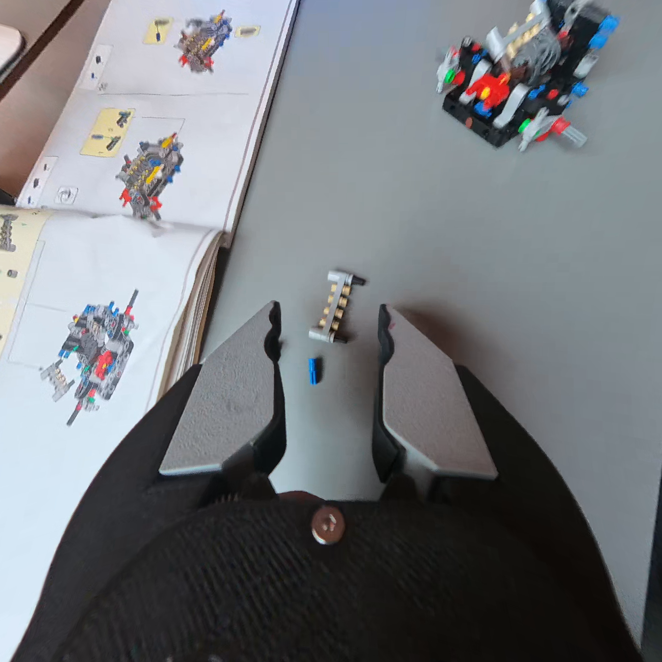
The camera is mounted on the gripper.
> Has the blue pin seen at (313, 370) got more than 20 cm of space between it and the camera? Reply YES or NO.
NO.
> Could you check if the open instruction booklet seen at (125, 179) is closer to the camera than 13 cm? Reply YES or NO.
NO.
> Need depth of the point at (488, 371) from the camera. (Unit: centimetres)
16.2
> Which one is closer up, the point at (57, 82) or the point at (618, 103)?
point at (618, 103)
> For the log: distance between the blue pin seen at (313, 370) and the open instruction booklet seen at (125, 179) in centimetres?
21.9
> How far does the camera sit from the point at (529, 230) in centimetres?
18.2
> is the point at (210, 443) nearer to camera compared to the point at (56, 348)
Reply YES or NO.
YES.
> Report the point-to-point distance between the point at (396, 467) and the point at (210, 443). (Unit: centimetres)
4.7
